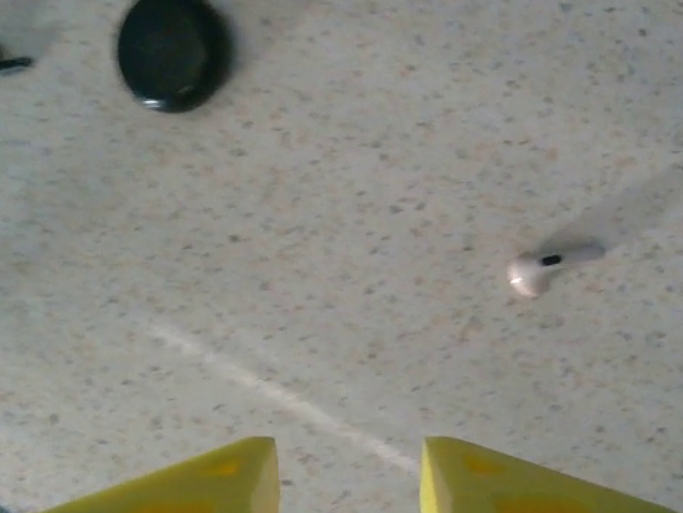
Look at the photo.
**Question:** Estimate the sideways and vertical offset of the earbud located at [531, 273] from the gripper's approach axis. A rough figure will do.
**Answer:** 7 cm right / 3 cm down.

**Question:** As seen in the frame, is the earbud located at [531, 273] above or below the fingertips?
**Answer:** Above.

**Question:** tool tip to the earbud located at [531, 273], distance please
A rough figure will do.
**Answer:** Approximately 14 cm.

